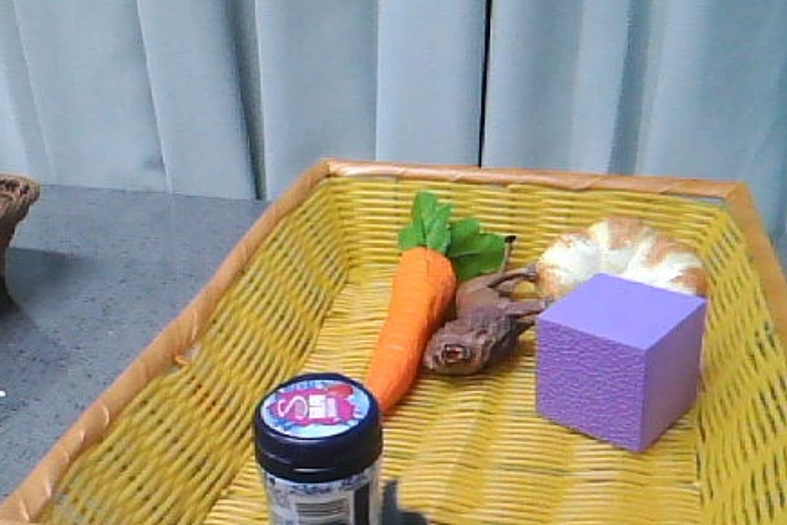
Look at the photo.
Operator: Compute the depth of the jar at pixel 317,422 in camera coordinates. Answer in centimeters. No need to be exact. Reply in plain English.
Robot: From the lens, the jar at pixel 317,422 is about 32 centimeters away.
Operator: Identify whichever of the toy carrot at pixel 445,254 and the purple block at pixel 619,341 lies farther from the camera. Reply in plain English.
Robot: Between the toy carrot at pixel 445,254 and the purple block at pixel 619,341, the more distant from the lens is the toy carrot.
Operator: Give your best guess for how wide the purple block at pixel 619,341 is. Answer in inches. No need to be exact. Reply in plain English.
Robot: The estimated width of the purple block at pixel 619,341 is 3 inches.
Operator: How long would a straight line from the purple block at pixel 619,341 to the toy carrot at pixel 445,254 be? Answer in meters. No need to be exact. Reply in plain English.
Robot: The distance of the purple block at pixel 619,341 from the toy carrot at pixel 445,254 is about 0.18 meters.
